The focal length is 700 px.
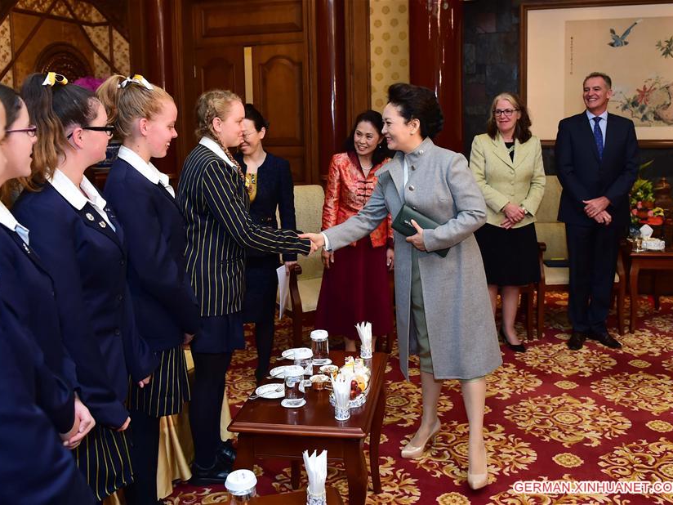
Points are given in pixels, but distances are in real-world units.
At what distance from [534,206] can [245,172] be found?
84.2 inches

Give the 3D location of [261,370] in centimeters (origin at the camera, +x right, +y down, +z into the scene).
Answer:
(-46, 72, 429)

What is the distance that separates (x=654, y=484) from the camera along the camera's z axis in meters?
3.11

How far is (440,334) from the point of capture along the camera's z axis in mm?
3094

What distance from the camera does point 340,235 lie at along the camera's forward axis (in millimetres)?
3467

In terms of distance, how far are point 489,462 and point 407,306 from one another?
0.89 meters

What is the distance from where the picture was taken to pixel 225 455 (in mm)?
3368

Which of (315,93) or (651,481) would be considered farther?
(315,93)

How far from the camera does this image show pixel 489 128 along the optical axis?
16.8 feet

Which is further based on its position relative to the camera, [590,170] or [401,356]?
[590,170]

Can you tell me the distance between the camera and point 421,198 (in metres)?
3.07

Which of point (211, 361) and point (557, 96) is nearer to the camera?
point (211, 361)

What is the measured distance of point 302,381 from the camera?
2.74 meters

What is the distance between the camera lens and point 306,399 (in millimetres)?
2655

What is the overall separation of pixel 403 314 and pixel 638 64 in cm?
471

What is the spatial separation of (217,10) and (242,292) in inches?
196

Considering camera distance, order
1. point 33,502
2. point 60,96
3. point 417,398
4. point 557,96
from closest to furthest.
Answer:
point 33,502, point 60,96, point 417,398, point 557,96

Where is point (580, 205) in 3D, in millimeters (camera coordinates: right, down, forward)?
(1765, -340, 5107)

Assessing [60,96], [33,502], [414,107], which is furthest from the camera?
[414,107]

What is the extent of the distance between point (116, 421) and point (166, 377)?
63 cm

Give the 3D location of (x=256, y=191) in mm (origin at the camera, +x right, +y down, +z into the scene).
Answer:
(-475, -359, 4140)

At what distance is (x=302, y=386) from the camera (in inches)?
107

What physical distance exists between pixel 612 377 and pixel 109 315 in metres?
3.52
